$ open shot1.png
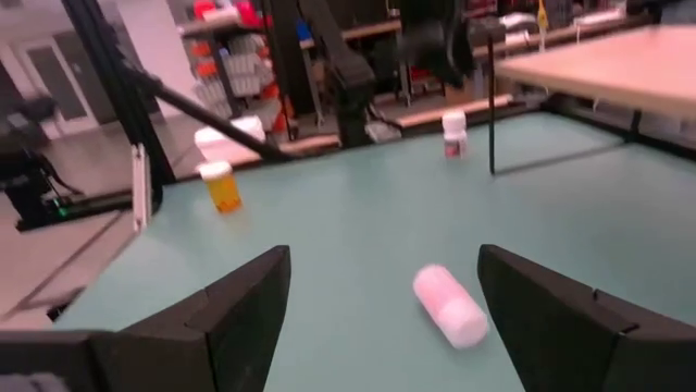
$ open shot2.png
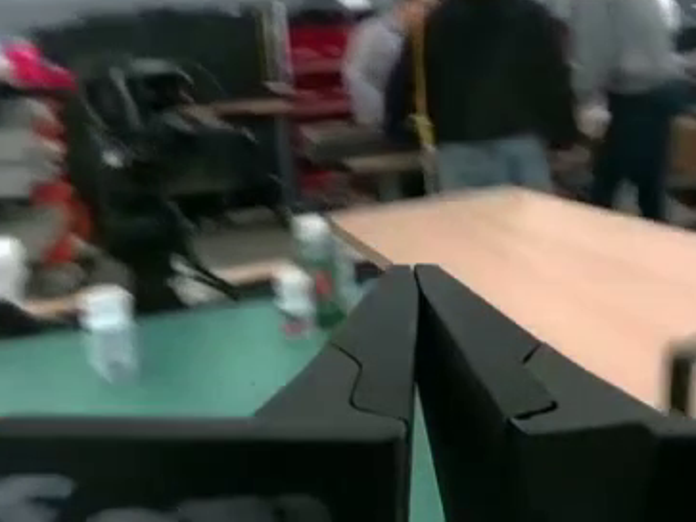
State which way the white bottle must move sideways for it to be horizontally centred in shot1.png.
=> left
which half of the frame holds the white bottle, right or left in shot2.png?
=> left
